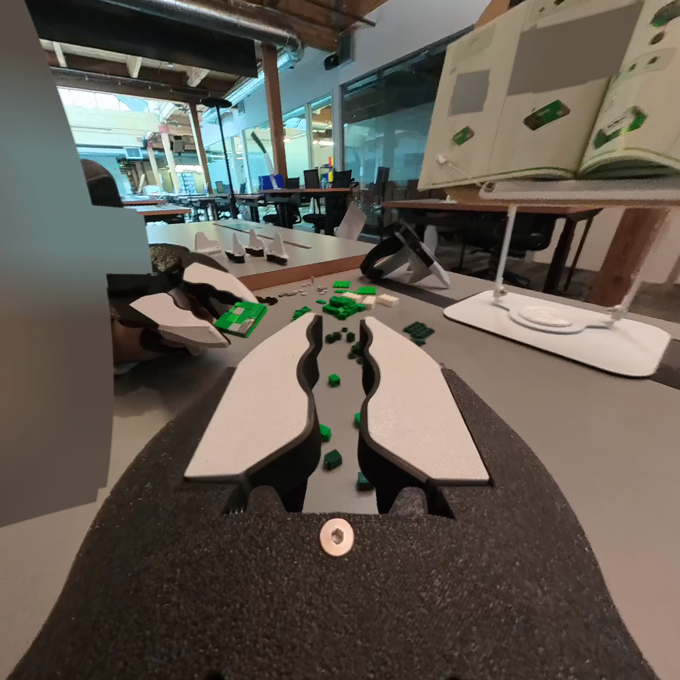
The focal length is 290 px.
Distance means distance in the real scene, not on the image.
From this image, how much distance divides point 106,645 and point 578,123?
446 mm

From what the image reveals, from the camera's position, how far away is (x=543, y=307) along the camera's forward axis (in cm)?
40.8

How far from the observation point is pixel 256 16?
145.10 inches

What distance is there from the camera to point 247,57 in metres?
4.27

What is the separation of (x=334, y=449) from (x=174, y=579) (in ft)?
0.53

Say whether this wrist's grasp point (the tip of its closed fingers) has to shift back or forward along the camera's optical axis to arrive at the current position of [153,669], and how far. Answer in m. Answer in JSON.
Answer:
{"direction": "back", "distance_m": 0.107}

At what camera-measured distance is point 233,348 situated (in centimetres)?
34.7

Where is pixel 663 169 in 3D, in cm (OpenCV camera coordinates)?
(29.0, -15.3, 25.5)

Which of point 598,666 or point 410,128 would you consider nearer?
point 598,666

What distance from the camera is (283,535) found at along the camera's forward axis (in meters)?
0.05

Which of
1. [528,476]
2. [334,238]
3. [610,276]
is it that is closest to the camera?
[528,476]

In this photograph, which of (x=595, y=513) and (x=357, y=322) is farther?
(x=357, y=322)

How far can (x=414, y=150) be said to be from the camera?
14.350ft

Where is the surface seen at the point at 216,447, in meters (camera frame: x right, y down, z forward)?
(-0.030, 0.026, 0.068)

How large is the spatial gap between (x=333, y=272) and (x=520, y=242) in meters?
2.00

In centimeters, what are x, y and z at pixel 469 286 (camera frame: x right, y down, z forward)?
(24.1, -10.0, 53.3)

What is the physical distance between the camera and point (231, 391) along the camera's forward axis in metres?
0.08

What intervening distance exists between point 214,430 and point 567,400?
295 mm

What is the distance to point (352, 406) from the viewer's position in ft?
0.82

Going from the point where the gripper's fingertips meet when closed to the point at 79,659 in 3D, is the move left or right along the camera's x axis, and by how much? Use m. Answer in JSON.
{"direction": "left", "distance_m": 0.034}

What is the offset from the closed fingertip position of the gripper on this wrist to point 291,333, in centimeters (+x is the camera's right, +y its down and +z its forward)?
(-1.9, 0.7, -3.2)

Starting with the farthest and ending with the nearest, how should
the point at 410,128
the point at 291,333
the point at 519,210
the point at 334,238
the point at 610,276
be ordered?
the point at 410,128, the point at 610,276, the point at 519,210, the point at 334,238, the point at 291,333

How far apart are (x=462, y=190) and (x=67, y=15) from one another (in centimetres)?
561.4

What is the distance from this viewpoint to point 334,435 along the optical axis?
222 millimetres

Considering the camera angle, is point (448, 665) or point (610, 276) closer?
point (448, 665)

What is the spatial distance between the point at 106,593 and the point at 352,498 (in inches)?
5.90

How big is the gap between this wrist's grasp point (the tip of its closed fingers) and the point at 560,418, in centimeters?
21.4
